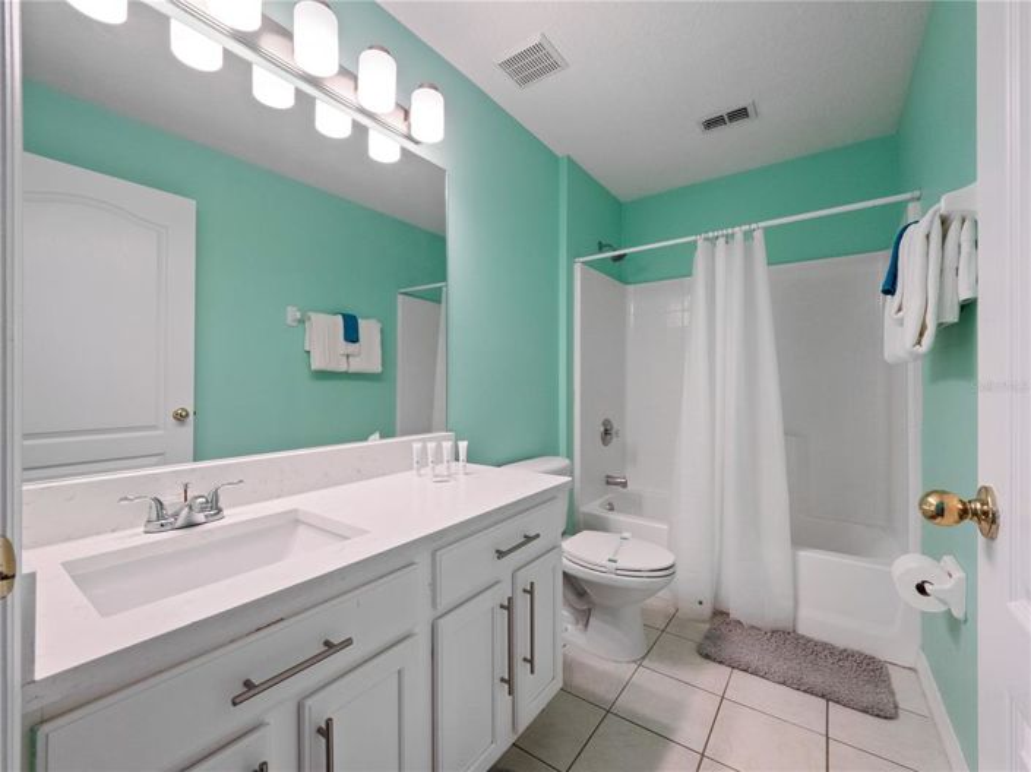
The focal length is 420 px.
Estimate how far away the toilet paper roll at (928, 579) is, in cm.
122.1
